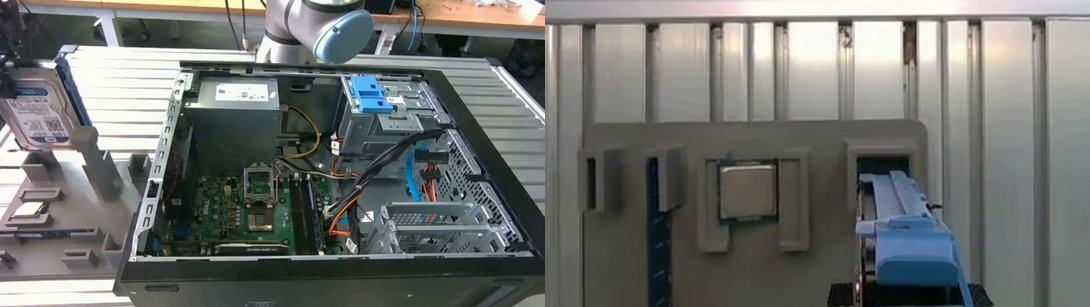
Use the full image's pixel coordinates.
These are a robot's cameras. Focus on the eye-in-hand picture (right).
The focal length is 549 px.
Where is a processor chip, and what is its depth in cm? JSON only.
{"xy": [749, 193], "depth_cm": 31.9}
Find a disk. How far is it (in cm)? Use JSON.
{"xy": [909, 259], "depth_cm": 12.7}
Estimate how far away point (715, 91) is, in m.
0.340
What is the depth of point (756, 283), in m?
0.325
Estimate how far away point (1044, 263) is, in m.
0.337
